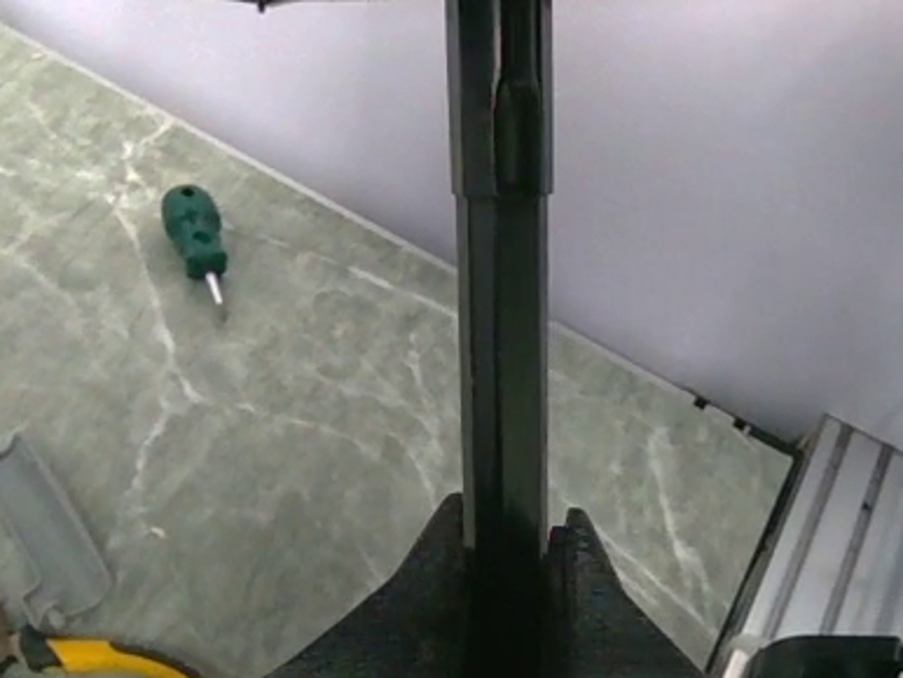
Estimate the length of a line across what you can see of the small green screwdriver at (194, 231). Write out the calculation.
Physical size ≈ 7.8 cm
Endpoints: (180, 188), (220, 308)
Size in pixels = √((220 − 180)² + (308 − 188)²) = 126 px
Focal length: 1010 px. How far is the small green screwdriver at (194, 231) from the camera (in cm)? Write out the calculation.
Distance from the camera = focal length × physical size / size in pixels = 1010 × 7.8 / 126 = 62.5 cm
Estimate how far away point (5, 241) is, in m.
0.60
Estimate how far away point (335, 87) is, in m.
0.66
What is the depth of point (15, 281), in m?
0.58
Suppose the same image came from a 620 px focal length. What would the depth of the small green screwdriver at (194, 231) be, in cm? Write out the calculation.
Distance from the camera = focal length × physical size / size in pixels = 620 × 7.8 / 126 = 38.4 cm
